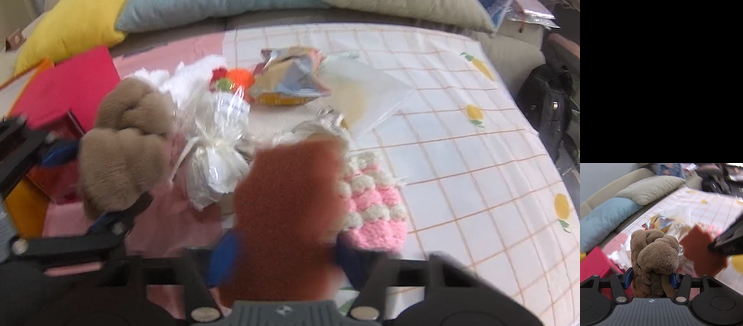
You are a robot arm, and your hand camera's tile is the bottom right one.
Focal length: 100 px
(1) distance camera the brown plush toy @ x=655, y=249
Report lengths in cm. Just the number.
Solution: 11
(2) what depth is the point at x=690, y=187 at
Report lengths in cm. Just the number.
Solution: 78
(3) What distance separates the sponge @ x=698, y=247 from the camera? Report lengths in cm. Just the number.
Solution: 20
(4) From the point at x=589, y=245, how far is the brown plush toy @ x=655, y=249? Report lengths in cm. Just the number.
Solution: 46
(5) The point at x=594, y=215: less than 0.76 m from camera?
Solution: yep
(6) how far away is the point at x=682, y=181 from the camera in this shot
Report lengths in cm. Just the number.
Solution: 65
